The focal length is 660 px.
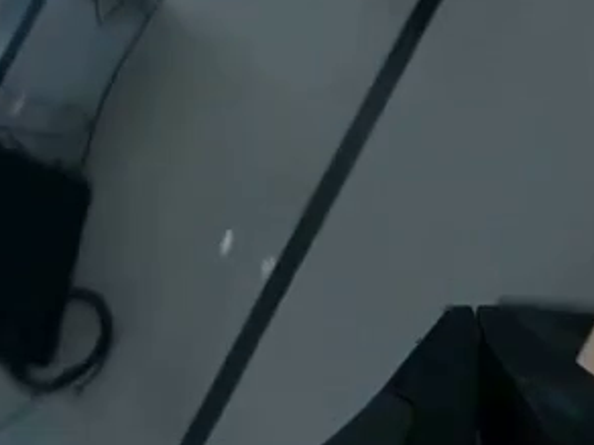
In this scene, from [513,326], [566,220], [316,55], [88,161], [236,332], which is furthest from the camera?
[88,161]

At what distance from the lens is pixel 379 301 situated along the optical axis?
1.33 m

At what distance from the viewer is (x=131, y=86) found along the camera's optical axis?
2.18m

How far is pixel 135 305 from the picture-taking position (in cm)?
184.3

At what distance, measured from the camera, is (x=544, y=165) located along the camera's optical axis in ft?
3.85

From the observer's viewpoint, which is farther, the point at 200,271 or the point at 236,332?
the point at 200,271

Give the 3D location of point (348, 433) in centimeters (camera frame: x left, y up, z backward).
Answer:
(-0.5, -2.1, -6.4)

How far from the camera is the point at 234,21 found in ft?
6.36

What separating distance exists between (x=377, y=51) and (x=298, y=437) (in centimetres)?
88.1

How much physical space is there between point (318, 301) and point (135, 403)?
59.5cm

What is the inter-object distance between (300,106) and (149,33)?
0.78 m

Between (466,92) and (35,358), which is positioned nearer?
(466,92)

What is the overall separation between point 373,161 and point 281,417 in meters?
0.58

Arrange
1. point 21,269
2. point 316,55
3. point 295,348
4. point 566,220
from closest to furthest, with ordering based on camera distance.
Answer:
point 566,220
point 295,348
point 316,55
point 21,269

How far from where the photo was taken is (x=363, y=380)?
1309 mm

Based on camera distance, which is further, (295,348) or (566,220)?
(295,348)

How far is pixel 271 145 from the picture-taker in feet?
5.54

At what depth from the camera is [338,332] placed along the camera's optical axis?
1382 millimetres

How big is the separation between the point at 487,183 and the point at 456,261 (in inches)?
6.40

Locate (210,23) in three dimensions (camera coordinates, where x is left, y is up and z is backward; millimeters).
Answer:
(243, 585, -2017)

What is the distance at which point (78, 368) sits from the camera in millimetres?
1893

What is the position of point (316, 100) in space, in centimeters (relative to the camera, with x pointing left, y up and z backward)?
(-5.2, 29.7, -162.8)

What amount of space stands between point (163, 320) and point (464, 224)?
0.86m
